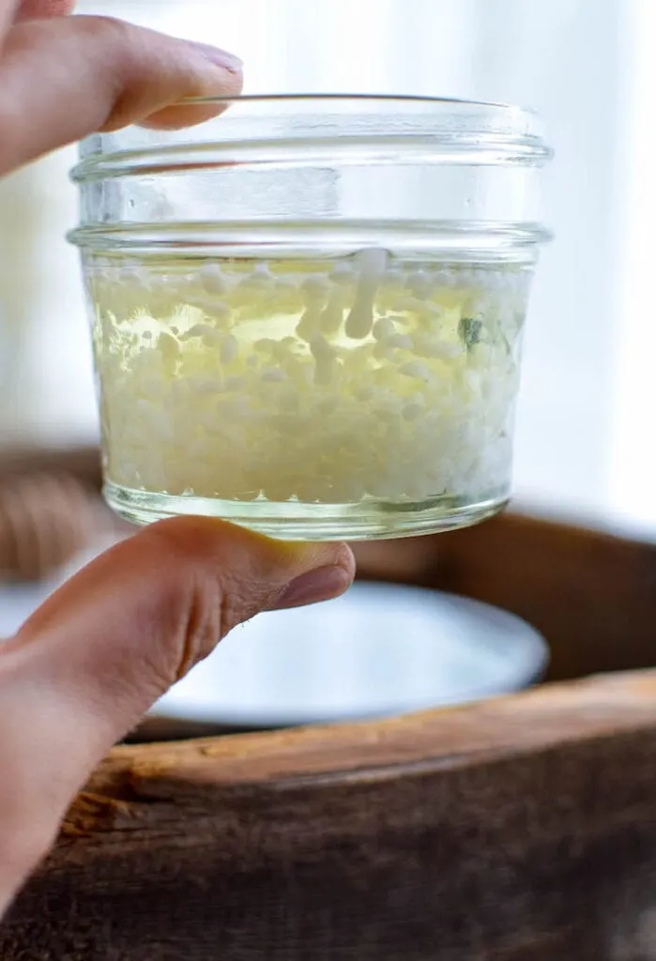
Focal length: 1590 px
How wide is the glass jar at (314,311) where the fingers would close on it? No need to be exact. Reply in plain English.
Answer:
Width-wise, the glass jar at (314,311) comes in at 7 cm.
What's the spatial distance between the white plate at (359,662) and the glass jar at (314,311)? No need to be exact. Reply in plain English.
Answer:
The 3D distance between the white plate at (359,662) and the glass jar at (314,311) comes to 26 cm.
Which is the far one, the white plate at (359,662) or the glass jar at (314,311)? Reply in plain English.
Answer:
Out of the white plate at (359,662) and the glass jar at (314,311), the one further from the camera is the white plate.
